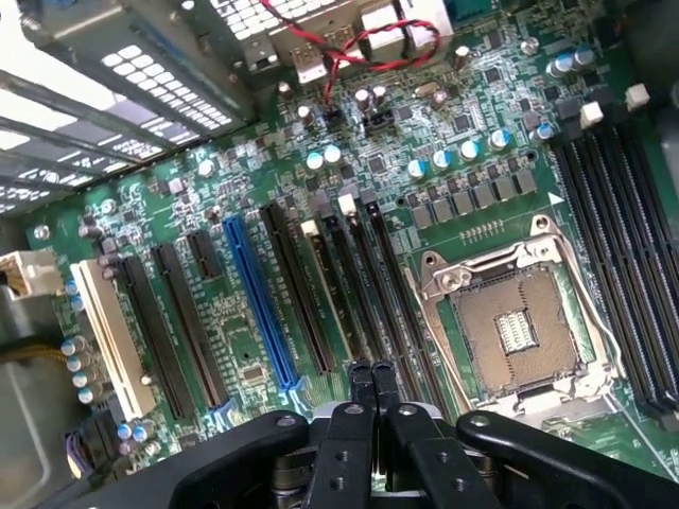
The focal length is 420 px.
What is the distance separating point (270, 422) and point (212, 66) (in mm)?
136

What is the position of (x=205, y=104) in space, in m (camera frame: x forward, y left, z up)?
(0.173, 0.056, 0.065)

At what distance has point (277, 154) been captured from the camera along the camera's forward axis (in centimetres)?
21.4

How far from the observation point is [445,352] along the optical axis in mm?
196

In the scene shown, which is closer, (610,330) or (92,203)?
(610,330)

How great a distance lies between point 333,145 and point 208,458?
161 millimetres

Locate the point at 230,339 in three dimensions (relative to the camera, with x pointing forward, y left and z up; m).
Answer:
(0.222, 0.057, -0.043)

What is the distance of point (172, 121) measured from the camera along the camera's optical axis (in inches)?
6.97

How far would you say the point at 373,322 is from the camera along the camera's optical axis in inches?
8.27

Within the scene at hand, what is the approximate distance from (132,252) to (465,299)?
0.578 ft

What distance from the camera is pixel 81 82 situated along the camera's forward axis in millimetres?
130

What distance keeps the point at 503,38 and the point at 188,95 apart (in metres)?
0.150

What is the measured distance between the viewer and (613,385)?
0.201 meters

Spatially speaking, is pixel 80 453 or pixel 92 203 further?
pixel 92 203

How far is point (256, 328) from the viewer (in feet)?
0.723

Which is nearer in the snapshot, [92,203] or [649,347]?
[649,347]

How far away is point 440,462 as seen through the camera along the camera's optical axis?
82 millimetres
